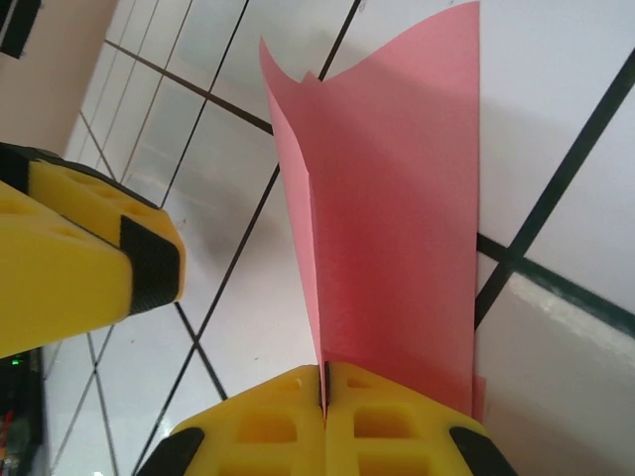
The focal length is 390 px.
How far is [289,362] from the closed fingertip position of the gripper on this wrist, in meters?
0.042

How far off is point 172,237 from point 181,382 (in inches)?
3.91

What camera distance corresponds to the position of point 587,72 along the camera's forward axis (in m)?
0.084

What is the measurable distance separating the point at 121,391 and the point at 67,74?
1.639ft

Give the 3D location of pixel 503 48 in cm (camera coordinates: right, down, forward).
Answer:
(4.8, -5.0, 9.9)

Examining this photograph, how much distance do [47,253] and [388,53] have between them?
112 millimetres

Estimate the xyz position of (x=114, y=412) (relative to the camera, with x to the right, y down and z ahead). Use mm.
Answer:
(-121, 101, 231)

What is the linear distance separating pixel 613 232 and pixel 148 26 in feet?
1.365

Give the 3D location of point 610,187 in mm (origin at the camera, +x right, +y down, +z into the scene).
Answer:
(58, -11, 77)

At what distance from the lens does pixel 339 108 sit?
0.138m

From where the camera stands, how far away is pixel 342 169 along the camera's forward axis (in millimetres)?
130

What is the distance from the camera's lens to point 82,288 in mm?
82

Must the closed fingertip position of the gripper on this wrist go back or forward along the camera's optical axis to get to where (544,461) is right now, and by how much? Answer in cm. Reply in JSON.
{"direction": "back", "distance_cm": 1.8}

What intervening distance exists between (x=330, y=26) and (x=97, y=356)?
10.25 inches

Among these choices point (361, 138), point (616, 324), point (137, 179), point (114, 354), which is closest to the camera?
point (616, 324)

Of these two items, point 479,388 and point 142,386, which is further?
point 142,386

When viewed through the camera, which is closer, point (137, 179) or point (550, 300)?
point (550, 300)

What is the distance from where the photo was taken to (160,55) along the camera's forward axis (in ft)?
1.046

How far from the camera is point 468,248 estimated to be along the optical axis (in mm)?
95

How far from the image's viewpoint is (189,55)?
0.879 feet

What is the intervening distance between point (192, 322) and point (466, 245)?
13.7 cm

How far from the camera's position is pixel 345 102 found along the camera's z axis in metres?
0.136

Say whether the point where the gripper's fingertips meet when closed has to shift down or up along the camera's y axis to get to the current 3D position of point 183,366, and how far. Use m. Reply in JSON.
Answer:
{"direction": "down", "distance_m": 0.024}

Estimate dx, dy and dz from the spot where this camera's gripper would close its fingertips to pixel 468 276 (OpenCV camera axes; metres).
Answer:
(0.034, -0.026, 0.000)

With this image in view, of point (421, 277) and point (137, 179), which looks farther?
point (137, 179)

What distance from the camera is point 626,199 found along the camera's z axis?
7.4cm

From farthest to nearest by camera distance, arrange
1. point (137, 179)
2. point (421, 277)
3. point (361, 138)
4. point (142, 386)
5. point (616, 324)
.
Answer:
point (137, 179), point (142, 386), point (361, 138), point (421, 277), point (616, 324)
